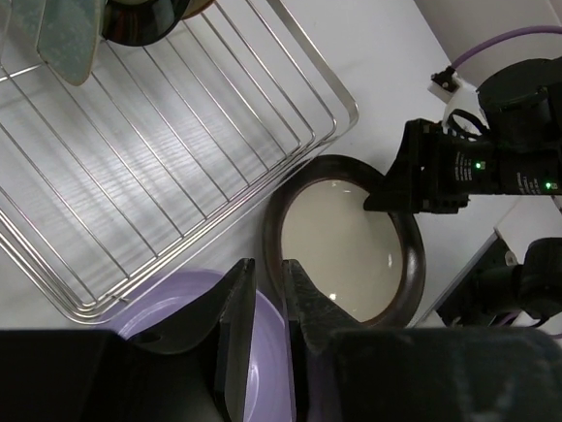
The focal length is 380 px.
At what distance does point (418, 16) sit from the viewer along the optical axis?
0.661 m

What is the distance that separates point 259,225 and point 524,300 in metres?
0.331

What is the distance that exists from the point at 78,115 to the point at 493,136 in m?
0.376

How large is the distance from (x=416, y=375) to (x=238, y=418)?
3.50 inches

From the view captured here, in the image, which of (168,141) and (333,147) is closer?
(168,141)

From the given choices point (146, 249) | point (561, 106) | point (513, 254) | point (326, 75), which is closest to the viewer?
point (561, 106)

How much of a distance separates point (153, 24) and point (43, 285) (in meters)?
0.230

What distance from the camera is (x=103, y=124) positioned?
14.20 inches

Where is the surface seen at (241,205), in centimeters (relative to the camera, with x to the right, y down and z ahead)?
(-4.1, -0.6, 40.1)

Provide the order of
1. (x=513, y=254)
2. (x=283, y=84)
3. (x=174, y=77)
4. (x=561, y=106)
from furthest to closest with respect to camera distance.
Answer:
(x=513, y=254), (x=283, y=84), (x=174, y=77), (x=561, y=106)

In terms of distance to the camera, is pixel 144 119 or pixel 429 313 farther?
pixel 429 313

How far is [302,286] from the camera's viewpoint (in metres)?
0.109

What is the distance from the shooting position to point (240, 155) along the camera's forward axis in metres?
0.421

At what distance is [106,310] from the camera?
0.308 m

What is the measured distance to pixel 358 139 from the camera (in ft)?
1.673

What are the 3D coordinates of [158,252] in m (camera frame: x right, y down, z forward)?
(-0.114, 0.039, 0.352)

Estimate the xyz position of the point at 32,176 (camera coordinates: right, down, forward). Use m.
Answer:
(-0.211, -0.030, 0.321)

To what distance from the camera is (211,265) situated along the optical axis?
37.4 cm

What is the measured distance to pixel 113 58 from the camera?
38.3 centimetres

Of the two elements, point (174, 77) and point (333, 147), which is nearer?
point (174, 77)

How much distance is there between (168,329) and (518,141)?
1.108ft

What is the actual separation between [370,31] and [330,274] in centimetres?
39.2

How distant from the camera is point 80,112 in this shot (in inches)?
13.95
